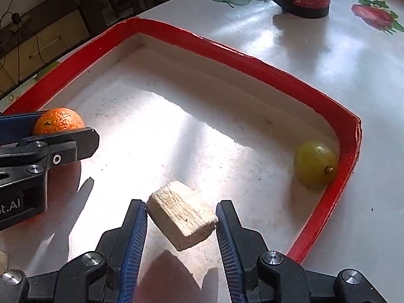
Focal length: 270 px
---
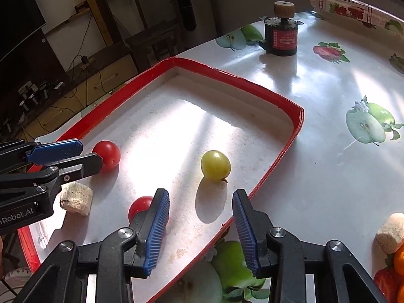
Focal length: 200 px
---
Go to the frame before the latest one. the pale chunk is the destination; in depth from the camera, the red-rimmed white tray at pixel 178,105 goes closer
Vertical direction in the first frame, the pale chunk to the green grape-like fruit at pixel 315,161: up.
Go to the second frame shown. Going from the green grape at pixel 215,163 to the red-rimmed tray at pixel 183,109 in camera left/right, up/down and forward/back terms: 3 centimeters to the left, 6 centimeters up and 8 centimeters forward.
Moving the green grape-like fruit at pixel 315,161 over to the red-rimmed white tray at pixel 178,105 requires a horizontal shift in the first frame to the left.
